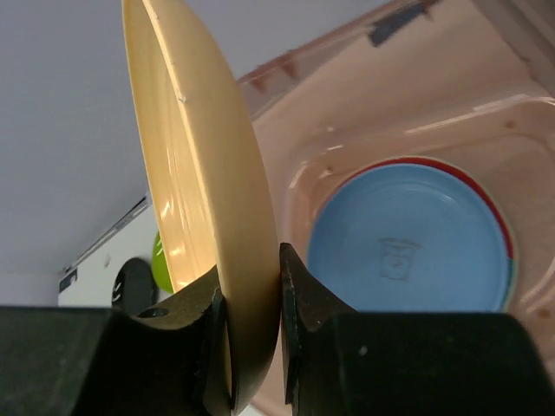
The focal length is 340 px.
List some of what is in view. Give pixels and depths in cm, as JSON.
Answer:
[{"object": "red-rimmed plate", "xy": [451, 173], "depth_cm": 32.4}]

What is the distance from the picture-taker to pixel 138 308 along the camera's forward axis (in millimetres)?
658

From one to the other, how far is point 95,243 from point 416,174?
823 millimetres

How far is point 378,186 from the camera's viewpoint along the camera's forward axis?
37.5cm

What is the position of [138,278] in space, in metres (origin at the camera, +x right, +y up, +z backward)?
(-0.280, -0.131, -0.679)

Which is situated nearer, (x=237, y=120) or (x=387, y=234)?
(x=237, y=120)

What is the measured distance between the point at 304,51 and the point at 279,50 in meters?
0.196

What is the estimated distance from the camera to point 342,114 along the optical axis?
473 mm

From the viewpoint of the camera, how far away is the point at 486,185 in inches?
13.51

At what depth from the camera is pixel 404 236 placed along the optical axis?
0.351 m

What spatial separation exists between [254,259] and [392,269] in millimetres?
291

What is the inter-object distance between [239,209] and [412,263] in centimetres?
29.4

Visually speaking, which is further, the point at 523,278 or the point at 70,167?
the point at 70,167

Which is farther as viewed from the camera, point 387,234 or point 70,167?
point 70,167

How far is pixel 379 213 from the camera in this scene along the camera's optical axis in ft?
1.223

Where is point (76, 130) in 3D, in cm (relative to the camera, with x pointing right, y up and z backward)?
(-33.6, 13.9, -56.2)

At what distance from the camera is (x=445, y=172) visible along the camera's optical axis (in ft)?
1.075

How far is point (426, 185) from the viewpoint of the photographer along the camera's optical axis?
1.116 ft
